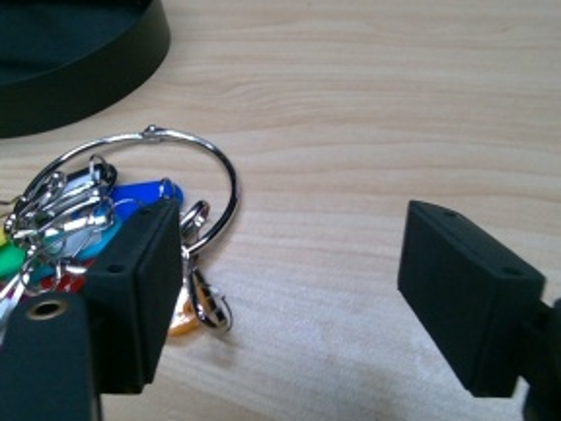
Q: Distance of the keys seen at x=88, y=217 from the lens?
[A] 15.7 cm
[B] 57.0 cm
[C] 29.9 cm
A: [A] 15.7 cm
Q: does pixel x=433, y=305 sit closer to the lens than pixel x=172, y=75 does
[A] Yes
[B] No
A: [A] Yes
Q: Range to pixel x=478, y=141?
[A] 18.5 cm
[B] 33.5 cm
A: [A] 18.5 cm
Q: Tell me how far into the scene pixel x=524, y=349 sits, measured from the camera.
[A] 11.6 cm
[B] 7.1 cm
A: [B] 7.1 cm
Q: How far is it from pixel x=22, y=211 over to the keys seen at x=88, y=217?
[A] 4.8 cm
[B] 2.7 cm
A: [B] 2.7 cm
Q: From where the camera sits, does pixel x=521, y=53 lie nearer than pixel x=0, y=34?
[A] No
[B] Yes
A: [B] Yes
